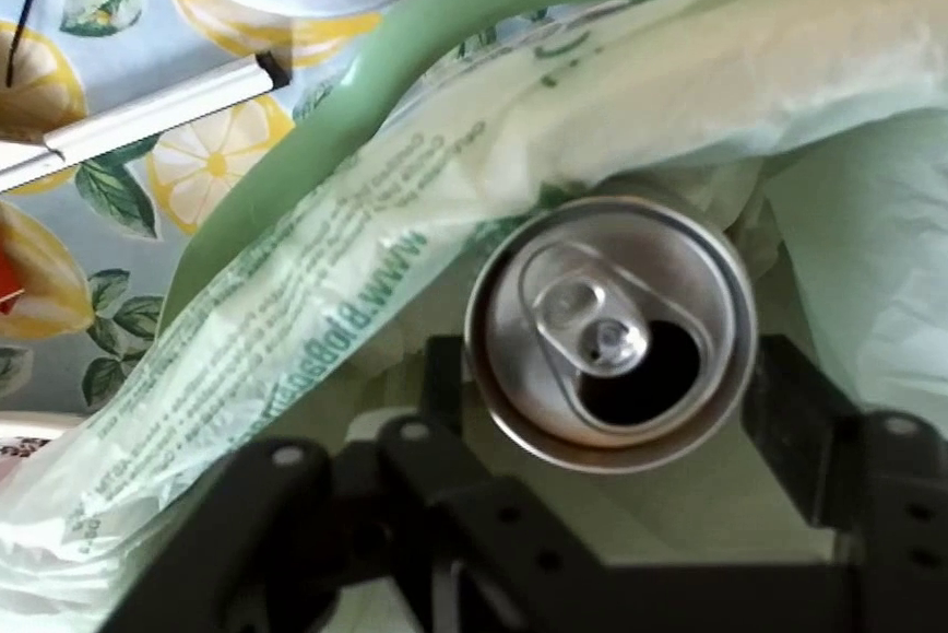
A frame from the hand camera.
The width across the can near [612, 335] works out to 0.055m.
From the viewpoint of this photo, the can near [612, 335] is 0.152m away.
